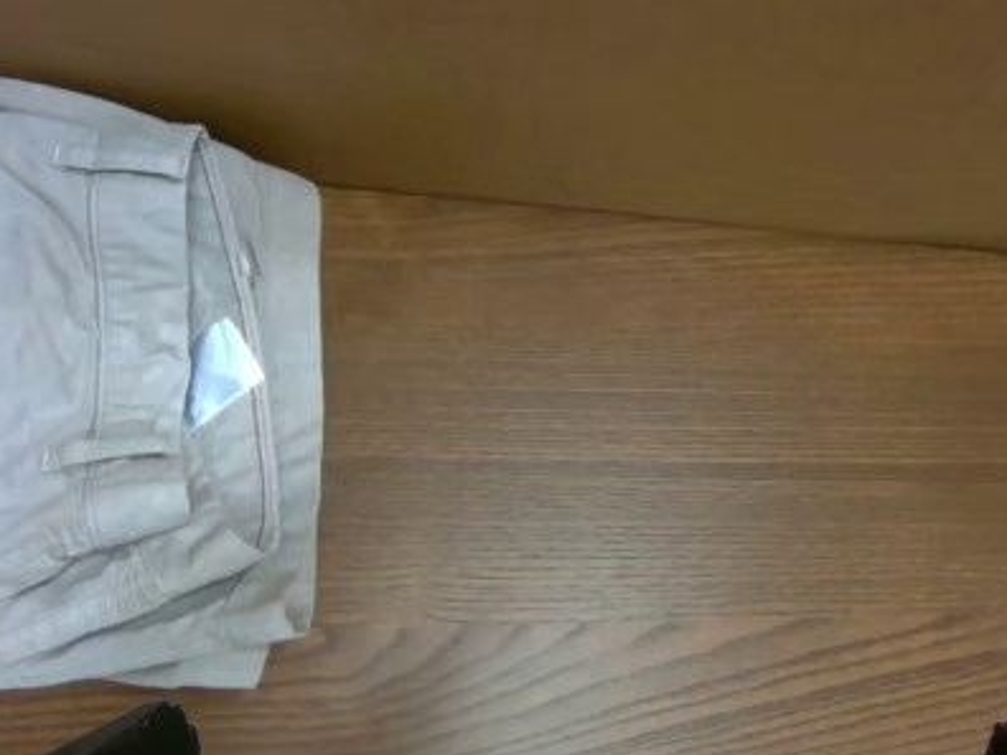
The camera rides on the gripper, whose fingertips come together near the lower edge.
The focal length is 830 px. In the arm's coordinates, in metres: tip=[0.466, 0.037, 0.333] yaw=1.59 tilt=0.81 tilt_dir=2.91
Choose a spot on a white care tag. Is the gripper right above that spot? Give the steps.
White care tag: at (225, 377)
Where the gripper would land: (418, 737)
Offset right in the picture ≈ -0.105 m
Offset up in the picture ≈ 0.162 m
Picture right, in the arm's axes = (cos(yaw), sin(yaw)) = (cos(1.59), sin(1.59)) = (-0.019, 1.000)
Picture up, in the arm's axes = (-sin(yaw), cos(yaw)) = (-1.000, -0.019)
Move = offset right × picture right + offset up × picture up = -0.105 × (-0.019, 1.000) + 0.162 × (-1.000, -0.019) = (-0.160, -0.108) m
New position = tip + move = (0.466, 0.037) + (-0.160, -0.108) = (0.306, -0.071) m
Distance to move = √((-0.160)² + (-0.108)²) = 0.193 m
Lined up (within 0.02 m)? 0.193 ≥ 0.02, so no
